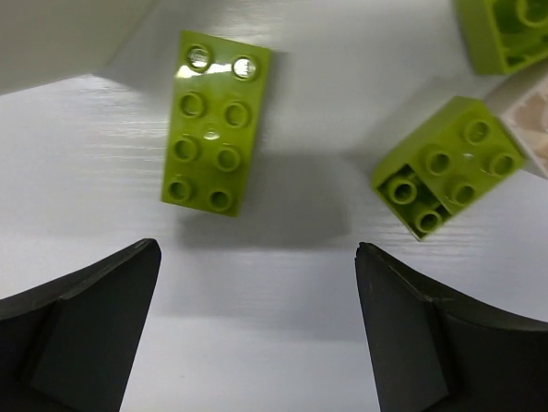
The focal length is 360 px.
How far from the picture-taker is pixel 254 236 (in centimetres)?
16.5

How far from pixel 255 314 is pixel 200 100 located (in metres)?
0.106

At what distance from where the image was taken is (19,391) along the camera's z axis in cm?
6.8

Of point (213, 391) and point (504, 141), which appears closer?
point (504, 141)

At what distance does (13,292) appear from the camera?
180 millimetres

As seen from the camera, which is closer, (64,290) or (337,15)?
(64,290)

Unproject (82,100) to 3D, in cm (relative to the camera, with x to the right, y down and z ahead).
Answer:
(-7.9, -4.4, 14.7)

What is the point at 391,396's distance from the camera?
0.342 ft

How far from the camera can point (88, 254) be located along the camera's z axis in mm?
171

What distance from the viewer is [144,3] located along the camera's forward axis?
132 mm

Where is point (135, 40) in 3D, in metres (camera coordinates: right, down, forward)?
(-0.054, -0.064, 0.139)

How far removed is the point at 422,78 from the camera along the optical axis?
0.140 metres

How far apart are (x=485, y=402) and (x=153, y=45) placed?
14.9 centimetres

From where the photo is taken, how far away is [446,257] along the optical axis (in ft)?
0.543

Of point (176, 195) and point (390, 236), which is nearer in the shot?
point (176, 195)

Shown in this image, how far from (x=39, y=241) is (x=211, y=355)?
103 millimetres

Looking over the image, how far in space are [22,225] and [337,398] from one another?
183 mm

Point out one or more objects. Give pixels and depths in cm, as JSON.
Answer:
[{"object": "smaller lime lego", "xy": [452, 165], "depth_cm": 12.9}]
